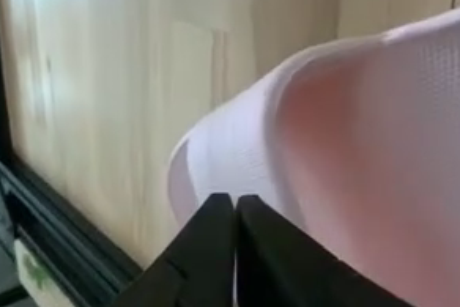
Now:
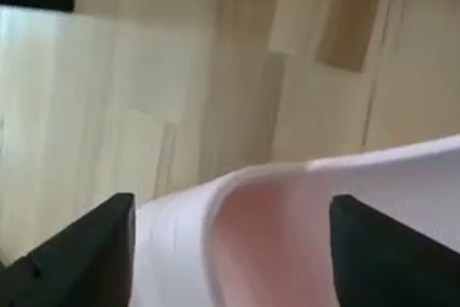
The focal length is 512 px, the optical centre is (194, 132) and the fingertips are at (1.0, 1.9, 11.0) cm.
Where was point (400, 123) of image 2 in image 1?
out of view
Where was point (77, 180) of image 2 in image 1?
[131, 110]
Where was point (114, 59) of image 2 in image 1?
out of view
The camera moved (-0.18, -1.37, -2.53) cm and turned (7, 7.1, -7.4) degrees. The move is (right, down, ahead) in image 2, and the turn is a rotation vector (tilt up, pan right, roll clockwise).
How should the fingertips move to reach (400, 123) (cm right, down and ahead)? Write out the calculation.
In image 1: out of view, so can't triangulate
Depth ~ 17.3 cm
Right of the camera = (x - centre x) * depth / focal length = (400 - 194) * 17.3 / 512 = 7.0 cm
Down from the camera = (y - centre y) * depth / focal length = (123 - 132) * 17.3 / 512 = -0.3 cm
From the fingertips = (right, down, depth) - fingertips = (7.0, -0.3, 17.3) - (1.0, 1.9, 11.0) = (6.0, -2.2, 6.3) cm
If I closed now, would that point be between the fingertips? no
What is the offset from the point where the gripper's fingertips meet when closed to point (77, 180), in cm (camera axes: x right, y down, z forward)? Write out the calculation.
In image 1: (131, 110)
Lens distortion: small
With the camera's turn undone = (131, 110) rotated by (-7, -7.1, 7.4) degrees = (65, 160)
Parallax in y = 160 - 180 = -20 px
Pixels from centre = 160 - 132 = 28 px
Depth = (focal length * move down - pixels from centre * move ahead) / parallax = (512 * (-1.37) - 28 * (-2.53)) / (-20) = (-701.44 - (-70.84)) / (-20) = -630.6 / (-20) = 31.5 cm
Right of the camera = (x - centre x) * depth / focal length = (77 - 194) * 31.5 / 512 = -7.2 cm
Down from the camera = (y - centre y) * depth / focal length = (180 - 132) * 31.5 / 512 = 3.0 cm
From the fingertips = (right, down, depth) - fingertips = (-7.2, 3.0, 31.5) - (1.0, 1.9, 11.0) = (-8.2, 1.1, 20.5) cm
If I closed now, would that point be between the fingertips? no
